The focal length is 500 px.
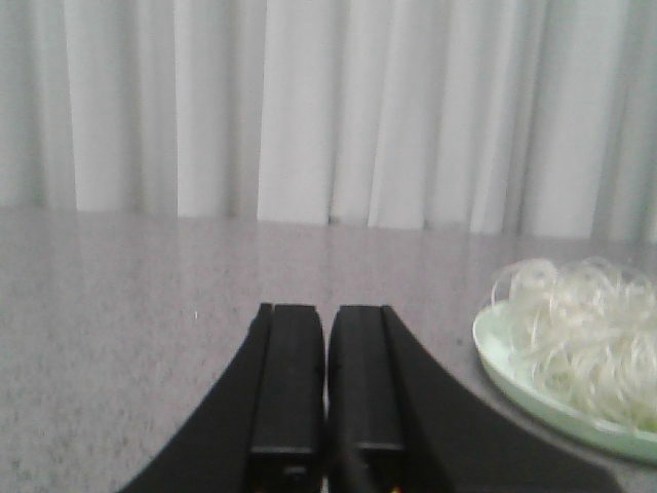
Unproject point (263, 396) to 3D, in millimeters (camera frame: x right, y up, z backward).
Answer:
(-11, -28, -82)

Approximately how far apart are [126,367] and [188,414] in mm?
73

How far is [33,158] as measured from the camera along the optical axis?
0.740 metres

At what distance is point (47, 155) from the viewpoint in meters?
0.743

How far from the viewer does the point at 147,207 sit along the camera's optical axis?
76.5 cm

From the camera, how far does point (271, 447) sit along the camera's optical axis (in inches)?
2.83

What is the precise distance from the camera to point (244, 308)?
437mm

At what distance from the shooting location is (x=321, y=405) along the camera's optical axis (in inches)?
3.25

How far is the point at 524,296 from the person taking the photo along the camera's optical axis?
355 mm

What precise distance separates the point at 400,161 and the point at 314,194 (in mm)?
131

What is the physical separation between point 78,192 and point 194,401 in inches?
21.23

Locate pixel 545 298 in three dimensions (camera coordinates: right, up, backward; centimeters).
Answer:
(14.6, -5.0, -34.1)

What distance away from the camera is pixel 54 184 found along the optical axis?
2.476 ft

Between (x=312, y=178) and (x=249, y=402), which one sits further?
(x=312, y=178)

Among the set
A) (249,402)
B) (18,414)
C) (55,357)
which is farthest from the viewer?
(55,357)

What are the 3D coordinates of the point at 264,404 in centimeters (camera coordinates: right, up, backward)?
(-1.0, -2.9, -8.0)

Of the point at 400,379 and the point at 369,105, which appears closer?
the point at 400,379

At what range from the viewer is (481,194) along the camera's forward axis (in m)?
0.715

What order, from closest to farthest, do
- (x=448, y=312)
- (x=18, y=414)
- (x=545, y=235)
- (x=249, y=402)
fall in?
(x=249, y=402) < (x=18, y=414) < (x=448, y=312) < (x=545, y=235)

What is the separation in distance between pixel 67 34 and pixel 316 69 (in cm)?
33.3

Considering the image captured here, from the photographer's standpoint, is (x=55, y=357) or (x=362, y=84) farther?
(x=362, y=84)

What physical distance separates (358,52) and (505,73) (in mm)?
195

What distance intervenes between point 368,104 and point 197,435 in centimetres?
65.5
